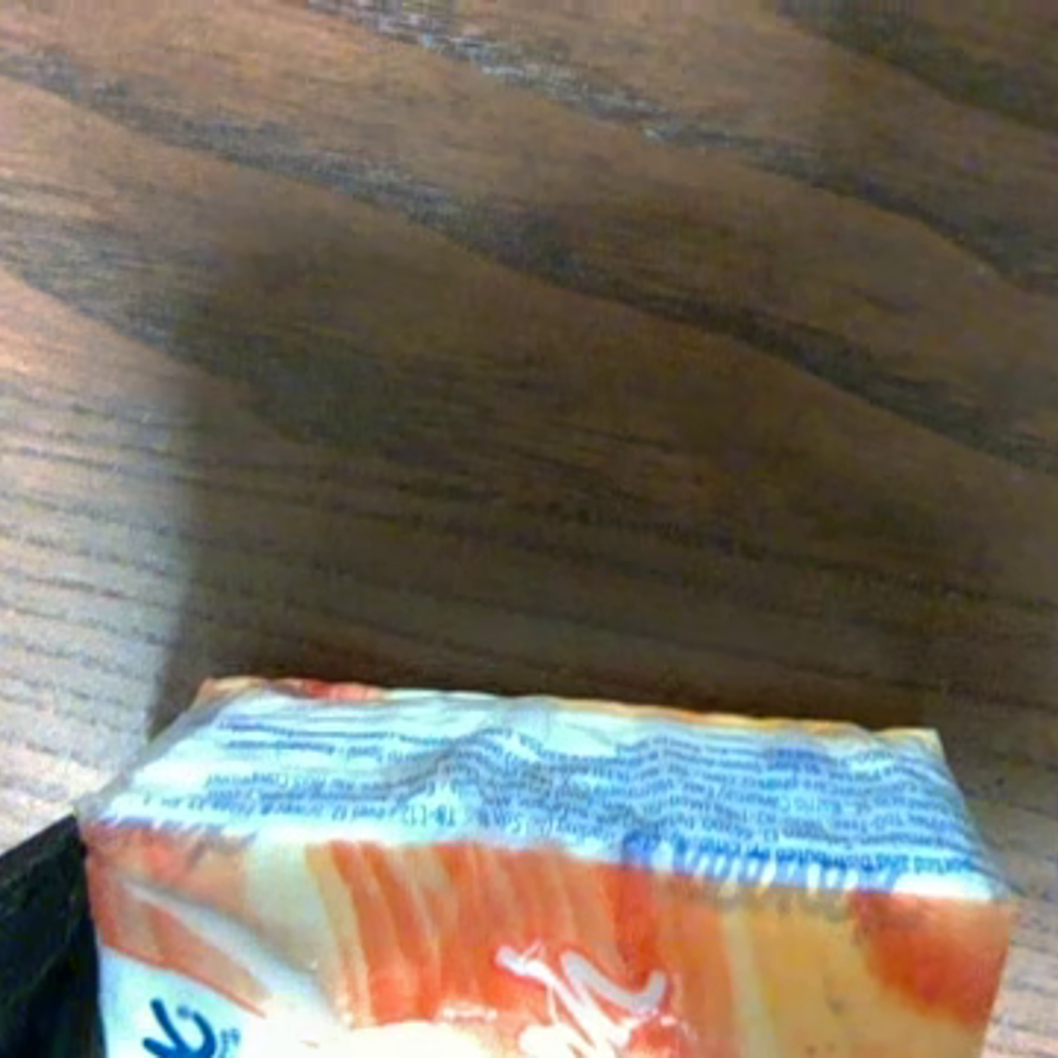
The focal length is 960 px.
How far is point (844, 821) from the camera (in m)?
0.075
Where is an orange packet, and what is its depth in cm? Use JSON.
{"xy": [530, 780], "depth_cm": 7.8}
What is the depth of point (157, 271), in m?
0.089
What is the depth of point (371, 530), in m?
0.094
